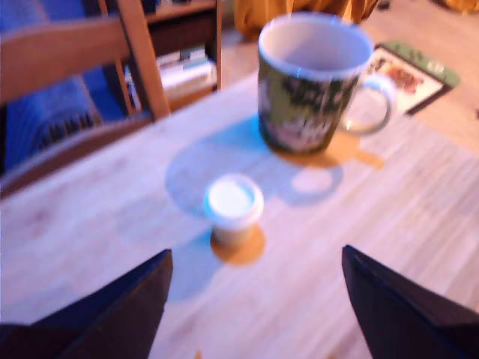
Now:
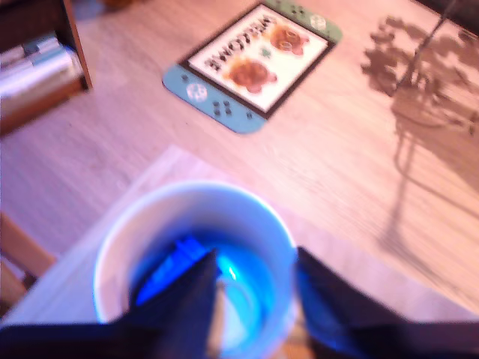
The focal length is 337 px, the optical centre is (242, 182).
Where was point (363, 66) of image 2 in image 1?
[478, 112]
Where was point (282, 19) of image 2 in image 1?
[398, 61]
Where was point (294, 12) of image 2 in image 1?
[412, 56]
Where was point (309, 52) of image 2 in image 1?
[422, 91]
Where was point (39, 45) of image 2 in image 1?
[191, 53]
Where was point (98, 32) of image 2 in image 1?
[233, 56]
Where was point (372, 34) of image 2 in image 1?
out of view
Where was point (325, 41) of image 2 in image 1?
[441, 84]
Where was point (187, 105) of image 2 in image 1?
hidden
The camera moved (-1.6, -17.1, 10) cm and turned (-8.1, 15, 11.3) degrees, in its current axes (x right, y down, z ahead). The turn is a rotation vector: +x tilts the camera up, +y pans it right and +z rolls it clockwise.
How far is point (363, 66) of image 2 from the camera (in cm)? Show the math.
In image 1: (478, 112)
Lens distortion: small
With the camera's turn undone = (478, 112) rotated by (8.1, -15, -11.3) degrees = (352, 39)
Disparity in y = 39 - 66 = -27 px
Pixels from centre = 39 - 182 = -143 px
Depth = (focal length * move down - pixels from centre * move ahead) / disparity = (337 * (-17.1) - (-143) * 10) / (-27) = (-5762.7 - (-1430)) / (-27) = -4332.7 / (-27) = 160.5 cm
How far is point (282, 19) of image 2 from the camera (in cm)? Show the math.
In image 1: (398, 61)
Lens distortion: small
With the camera's turn undone = (398, 61) rotated by (8.1, -15, -11.3) degrees = (277, -5)
Disparity in y = -5 - 19 = -24 px
Pixels from centre = -5 - 182 = -187 px
Depth = (focal length * move down - pixels from centre * move ahead) / disparity = (337 * (-17.1) - (-187) * 10) / (-24) = (-5762.7 - (-1870)) / (-24) = -3892.7 / (-24) = 162.2 cm
